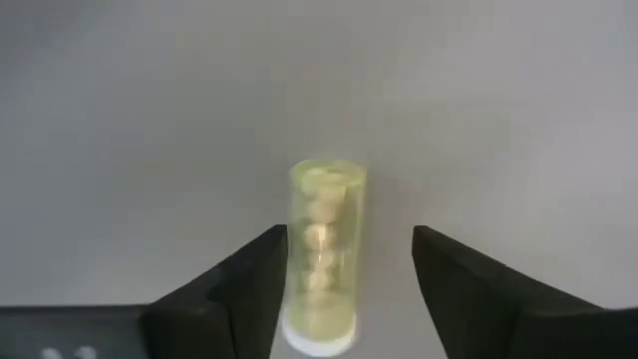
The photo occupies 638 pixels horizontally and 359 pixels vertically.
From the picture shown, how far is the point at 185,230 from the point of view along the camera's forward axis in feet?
0.377

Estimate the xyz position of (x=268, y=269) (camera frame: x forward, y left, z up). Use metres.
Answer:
(0.081, 0.013, -0.022)

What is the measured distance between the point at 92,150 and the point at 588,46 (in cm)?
16.4

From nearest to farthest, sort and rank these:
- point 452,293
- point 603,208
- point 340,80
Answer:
point 452,293
point 340,80
point 603,208

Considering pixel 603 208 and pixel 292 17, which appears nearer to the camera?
pixel 292 17

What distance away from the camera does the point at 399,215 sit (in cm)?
12.3

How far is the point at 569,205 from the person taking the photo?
131 millimetres

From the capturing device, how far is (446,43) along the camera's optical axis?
100 millimetres

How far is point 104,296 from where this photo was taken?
0.121 metres

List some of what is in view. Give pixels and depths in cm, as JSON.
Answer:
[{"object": "yellow-green medicine bottle", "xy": [324, 248], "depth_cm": 11.8}]

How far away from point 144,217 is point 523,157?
0.455 ft

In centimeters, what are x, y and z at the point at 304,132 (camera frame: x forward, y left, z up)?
(10.6, 0.6, 1.6)

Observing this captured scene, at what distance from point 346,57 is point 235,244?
0.076 m

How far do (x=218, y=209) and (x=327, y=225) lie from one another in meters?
0.039

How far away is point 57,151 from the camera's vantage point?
9.8 centimetres

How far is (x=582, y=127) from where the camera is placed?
0.117 meters

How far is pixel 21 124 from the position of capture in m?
0.094

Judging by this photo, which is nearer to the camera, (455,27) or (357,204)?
(455,27)
